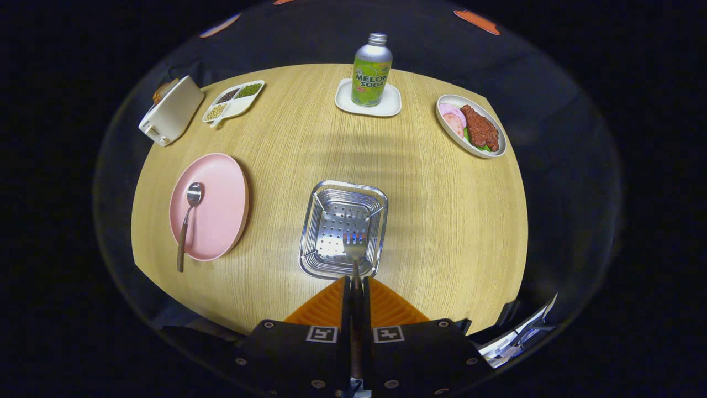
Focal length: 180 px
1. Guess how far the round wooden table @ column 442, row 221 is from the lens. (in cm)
Approximately 27.4 centimetres.
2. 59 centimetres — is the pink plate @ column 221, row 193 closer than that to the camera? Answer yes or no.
Yes.
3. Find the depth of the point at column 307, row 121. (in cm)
29.8 centimetres or so.
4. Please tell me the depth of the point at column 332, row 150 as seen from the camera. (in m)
It's 0.288 metres away.
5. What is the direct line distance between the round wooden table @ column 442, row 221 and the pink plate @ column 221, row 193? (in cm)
Approximately 38.3 centimetres.
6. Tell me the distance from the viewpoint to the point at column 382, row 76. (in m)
Its depth is about 0.217 metres.
